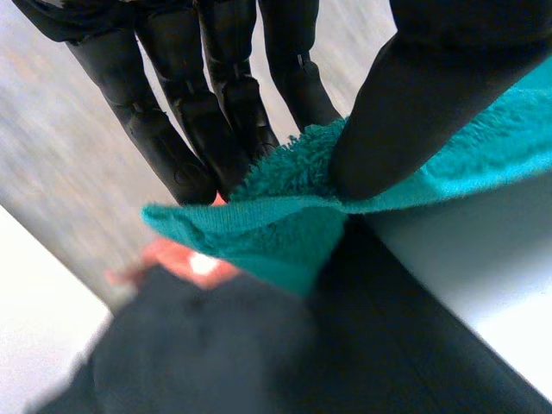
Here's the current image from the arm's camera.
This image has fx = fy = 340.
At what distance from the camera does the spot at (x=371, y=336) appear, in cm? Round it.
20 cm
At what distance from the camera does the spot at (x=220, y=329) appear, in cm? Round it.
26 cm
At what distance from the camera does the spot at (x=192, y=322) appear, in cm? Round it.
28 cm
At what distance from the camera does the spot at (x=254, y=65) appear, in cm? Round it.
60 cm
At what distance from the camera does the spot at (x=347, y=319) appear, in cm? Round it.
22 cm
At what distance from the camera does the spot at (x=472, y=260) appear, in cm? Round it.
21 cm
